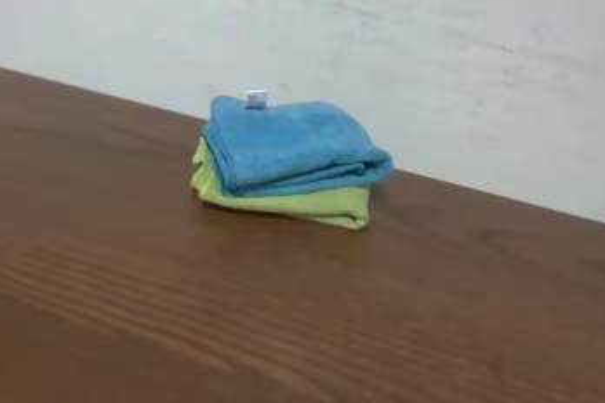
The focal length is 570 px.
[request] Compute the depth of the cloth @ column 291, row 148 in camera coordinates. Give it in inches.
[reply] 19 inches
